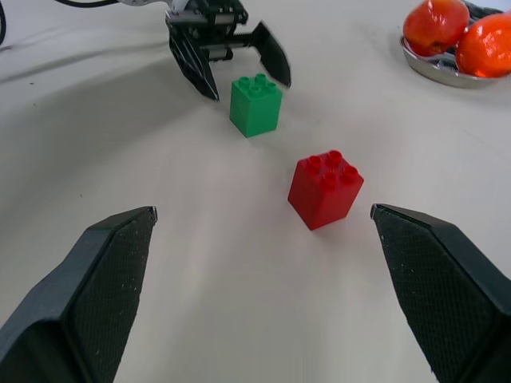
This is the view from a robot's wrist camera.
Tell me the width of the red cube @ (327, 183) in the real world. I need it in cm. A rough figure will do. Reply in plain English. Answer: The red cube @ (327, 183) measures 5 centimeters across.
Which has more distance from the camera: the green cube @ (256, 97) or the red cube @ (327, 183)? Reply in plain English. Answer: Depth comparison of the red cube @ (327, 183) and the green cube @ (256, 97): the farther is the green cube.
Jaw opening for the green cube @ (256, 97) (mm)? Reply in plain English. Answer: To grasp the green cube @ (256, 97), the gripper must open about 43 millimeters.
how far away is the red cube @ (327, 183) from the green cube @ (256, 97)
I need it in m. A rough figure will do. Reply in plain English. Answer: Measured in 3D, the distance from the green cube @ (256, 97) to the red cube @ (327, 183) is 0.10 meters.
